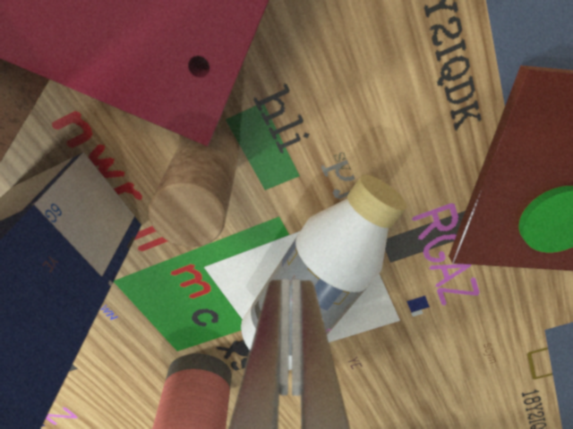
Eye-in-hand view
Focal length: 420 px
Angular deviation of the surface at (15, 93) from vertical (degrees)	0
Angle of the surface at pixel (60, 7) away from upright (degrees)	90
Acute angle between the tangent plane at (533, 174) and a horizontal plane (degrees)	0
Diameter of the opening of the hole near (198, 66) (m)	0.01
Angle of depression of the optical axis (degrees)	57
